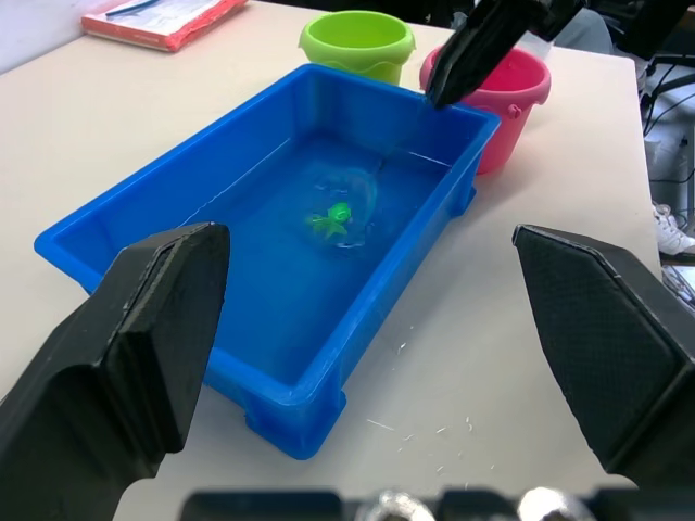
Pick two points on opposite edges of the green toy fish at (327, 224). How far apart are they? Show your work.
Actual span ~ 3.0 cm
Edges: (314, 231), (351, 214)
Span in pixels = sqrt((351 - 314)**2 + (231 - 214)**2) = 41 px
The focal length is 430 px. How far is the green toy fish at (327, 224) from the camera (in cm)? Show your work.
Depth = focal length * actual span / span in pixels = 430 * 3.0 / 41 = 31.5 cm
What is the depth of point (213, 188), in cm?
31.0
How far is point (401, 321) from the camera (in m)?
0.260
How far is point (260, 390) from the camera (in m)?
0.137
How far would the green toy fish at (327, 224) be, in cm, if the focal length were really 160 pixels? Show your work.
Depth = focal length * actual span / span in pixels = 160 * 3.0 / 41 = 11.7 cm
